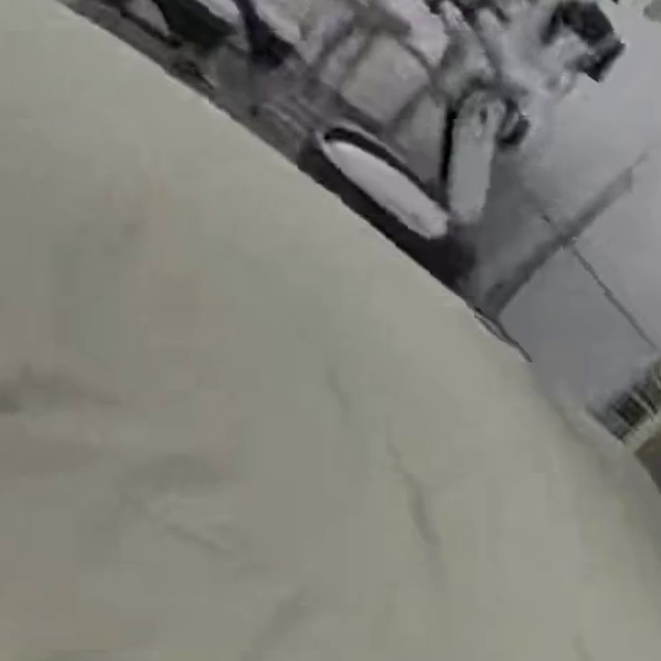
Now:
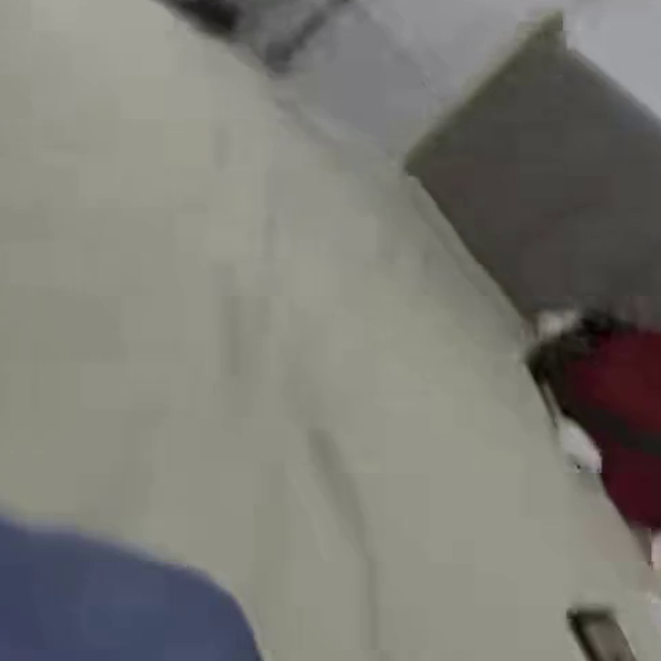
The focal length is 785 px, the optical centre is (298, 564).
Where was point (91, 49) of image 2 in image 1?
[463, 409]
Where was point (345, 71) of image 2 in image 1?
[566, 319]
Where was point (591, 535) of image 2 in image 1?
out of view
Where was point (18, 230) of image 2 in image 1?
[494, 636]
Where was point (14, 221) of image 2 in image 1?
[490, 628]
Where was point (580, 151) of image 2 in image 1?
out of view
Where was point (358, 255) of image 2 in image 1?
[632, 591]
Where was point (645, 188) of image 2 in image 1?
out of view
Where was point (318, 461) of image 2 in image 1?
out of view
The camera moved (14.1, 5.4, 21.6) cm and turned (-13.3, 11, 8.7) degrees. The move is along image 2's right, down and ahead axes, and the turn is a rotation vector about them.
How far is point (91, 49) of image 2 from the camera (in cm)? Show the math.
Same point in image 1: (463, 409)
Lens distortion: too large to triangulate
Depth ≈ 50.6 cm
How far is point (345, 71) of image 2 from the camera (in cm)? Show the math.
Same point in image 1: (566, 319)
Lens distortion: too large to triangulate
Depth ≈ 276.3 cm
